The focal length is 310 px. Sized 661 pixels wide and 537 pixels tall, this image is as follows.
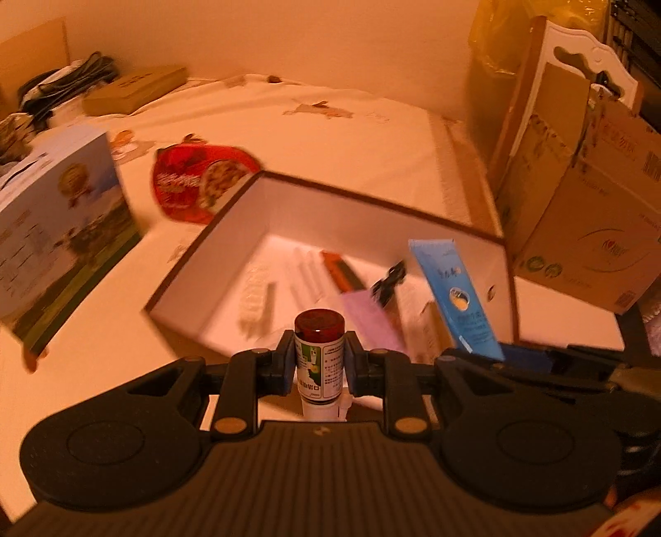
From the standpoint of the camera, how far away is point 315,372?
13.3 centimetres

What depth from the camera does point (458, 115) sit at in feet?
2.962

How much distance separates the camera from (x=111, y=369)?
0.304 metres

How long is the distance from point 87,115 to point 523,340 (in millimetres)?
1491

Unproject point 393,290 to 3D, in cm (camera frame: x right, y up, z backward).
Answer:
(9.0, -3.4, -37.6)

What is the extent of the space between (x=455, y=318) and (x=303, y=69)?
106.5 centimetres

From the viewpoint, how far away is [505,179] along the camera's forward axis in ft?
2.078

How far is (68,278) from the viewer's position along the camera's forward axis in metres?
0.324

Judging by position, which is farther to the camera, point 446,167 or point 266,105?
point 266,105

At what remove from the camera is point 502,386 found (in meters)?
0.072

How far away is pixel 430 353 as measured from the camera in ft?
1.009

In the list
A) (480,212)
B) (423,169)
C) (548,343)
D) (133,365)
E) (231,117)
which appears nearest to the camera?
(133,365)

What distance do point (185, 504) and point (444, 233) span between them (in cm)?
38.1

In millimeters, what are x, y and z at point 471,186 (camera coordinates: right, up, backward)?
(335, 170, -615)

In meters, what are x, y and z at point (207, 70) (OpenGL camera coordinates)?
(-0.462, 0.781, -1.008)

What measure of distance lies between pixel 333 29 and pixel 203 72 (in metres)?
0.559

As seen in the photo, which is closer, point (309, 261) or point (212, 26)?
point (309, 261)

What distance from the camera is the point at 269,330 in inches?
14.47

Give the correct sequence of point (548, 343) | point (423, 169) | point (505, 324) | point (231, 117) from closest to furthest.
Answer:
point (505, 324) → point (548, 343) → point (423, 169) → point (231, 117)

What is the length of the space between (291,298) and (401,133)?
1.965 ft

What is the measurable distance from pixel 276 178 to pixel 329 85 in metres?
0.783

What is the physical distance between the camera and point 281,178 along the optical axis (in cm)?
39.3

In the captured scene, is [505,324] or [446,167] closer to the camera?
[505,324]
